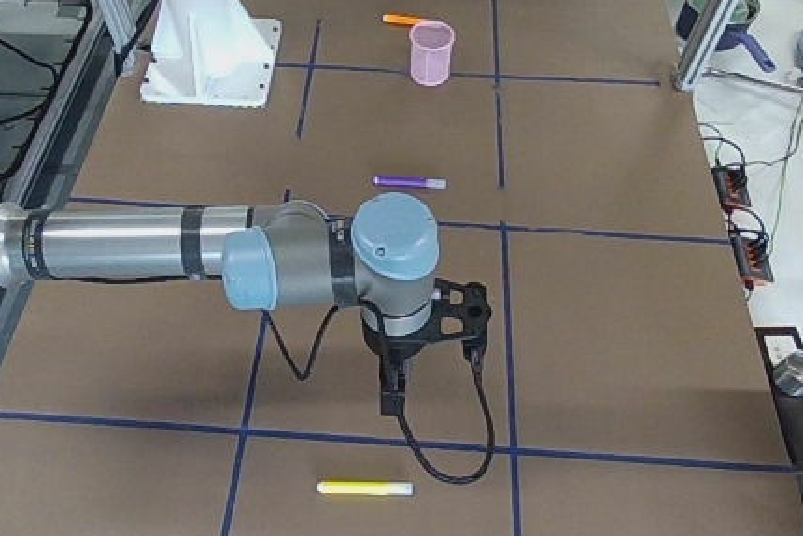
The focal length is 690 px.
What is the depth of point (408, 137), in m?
1.367
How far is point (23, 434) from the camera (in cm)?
102.3
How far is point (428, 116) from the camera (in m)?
1.400
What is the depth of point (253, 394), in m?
1.059
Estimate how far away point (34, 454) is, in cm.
100.7
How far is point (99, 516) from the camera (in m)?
0.957
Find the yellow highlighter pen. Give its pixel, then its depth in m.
(380, 488), 0.973 m
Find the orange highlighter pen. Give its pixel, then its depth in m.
(387, 17), 1.572 m
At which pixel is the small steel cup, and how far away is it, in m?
(798, 374), 1.090 m
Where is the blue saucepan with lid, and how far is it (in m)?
(734, 32), 1.604 m
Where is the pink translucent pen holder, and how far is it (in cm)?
(430, 49), 139.5 cm
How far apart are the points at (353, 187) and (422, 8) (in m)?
0.561
